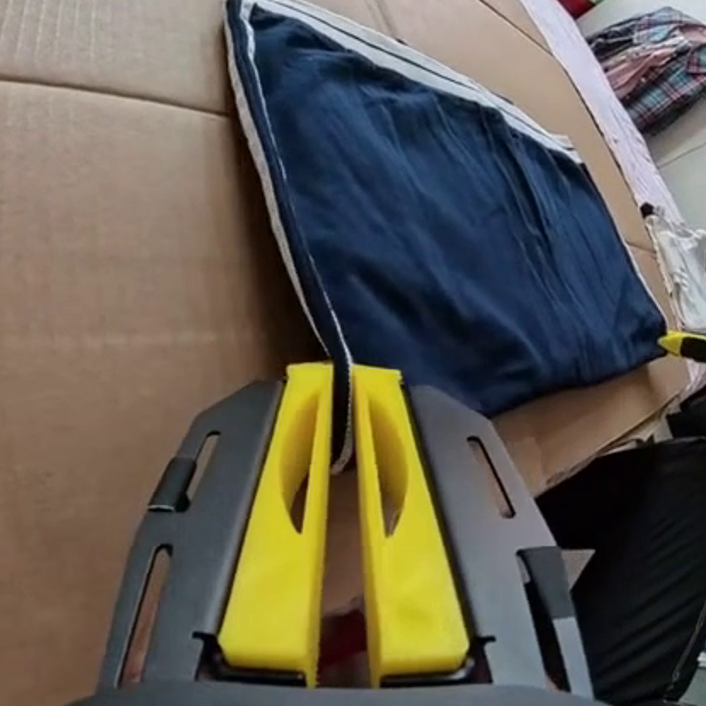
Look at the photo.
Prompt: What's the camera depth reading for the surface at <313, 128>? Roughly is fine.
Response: around 32 cm

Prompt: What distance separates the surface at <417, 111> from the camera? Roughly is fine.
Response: around 43 cm

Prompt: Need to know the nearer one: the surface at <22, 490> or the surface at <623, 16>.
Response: the surface at <22, 490>

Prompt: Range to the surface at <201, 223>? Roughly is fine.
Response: around 26 cm

